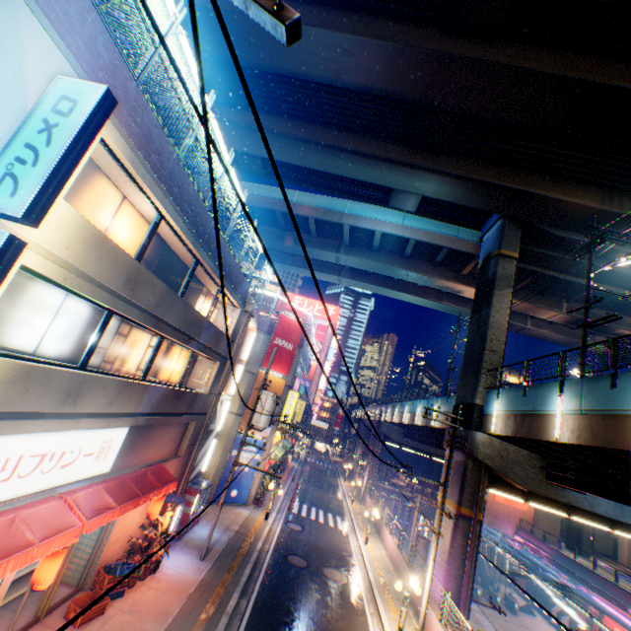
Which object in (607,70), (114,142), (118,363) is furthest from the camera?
(607,70)

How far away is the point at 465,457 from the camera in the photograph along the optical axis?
18469 mm

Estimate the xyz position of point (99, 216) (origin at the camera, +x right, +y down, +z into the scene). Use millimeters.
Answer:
(-5423, -2483, 7906)

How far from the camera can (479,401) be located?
19.5 meters

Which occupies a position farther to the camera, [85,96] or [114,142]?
[114,142]

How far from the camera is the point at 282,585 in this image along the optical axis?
14.5m

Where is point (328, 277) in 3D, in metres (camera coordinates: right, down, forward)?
(1.64, -4.68, 38.88)

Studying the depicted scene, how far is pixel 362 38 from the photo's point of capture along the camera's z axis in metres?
14.9

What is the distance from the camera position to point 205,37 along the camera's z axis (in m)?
17.1

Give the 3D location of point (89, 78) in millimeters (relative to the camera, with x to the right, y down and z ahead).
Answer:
(-4085, -4280, 5695)

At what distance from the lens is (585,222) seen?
20891 mm

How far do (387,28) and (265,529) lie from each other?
2784 cm

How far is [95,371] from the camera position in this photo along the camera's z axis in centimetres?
810

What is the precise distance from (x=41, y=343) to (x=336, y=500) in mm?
32144

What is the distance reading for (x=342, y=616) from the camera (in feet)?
44.6

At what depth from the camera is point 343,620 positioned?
13.3 m

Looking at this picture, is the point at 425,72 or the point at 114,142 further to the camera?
the point at 425,72

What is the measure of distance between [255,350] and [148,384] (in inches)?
510

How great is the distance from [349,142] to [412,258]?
14261 millimetres

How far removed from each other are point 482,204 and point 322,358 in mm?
56534

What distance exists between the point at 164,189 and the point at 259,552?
17969 mm

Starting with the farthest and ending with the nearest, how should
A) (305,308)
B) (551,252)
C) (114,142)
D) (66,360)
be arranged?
(305,308)
(551,252)
(66,360)
(114,142)
